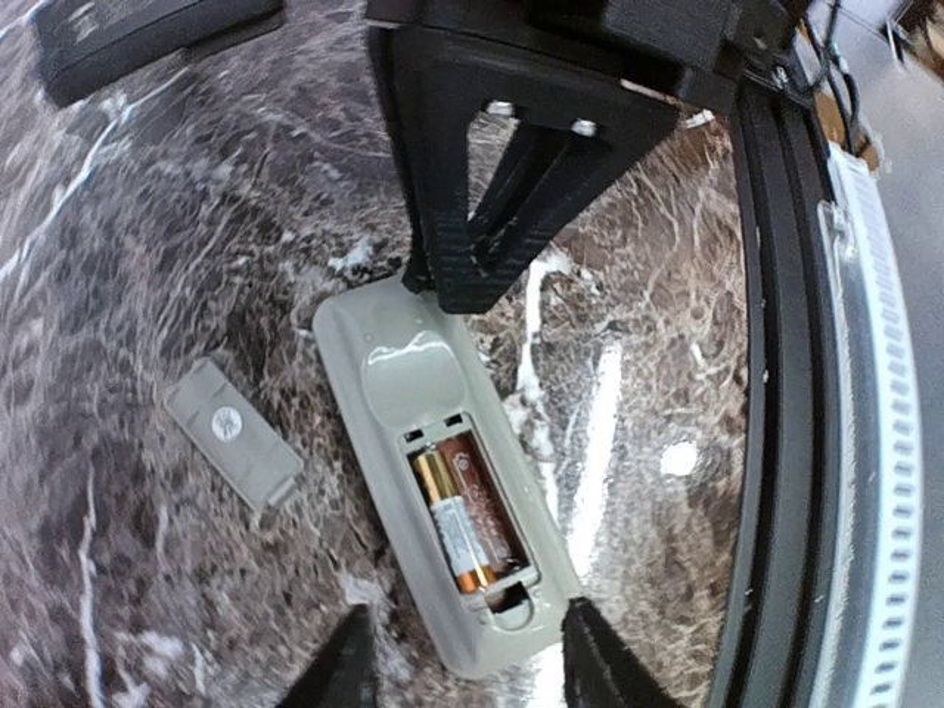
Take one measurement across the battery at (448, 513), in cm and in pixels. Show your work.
True span ≈ 4.4 cm
Opposite edges: (423, 451), (480, 589)
Span in the image = √((480 - 423)² + (589 - 451)²) = 149 px
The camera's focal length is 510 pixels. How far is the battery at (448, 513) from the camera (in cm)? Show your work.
Depth = focal length × true span / span in the image = 510 × 4.4 / 149 = 15.1 cm
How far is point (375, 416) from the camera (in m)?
0.150
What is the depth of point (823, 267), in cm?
21.8
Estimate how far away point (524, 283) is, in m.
0.194
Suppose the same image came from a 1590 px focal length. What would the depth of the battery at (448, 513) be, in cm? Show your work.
Depth = focal length × true span / span in the image = 1590 × 4.4 / 149 = 47.0 cm
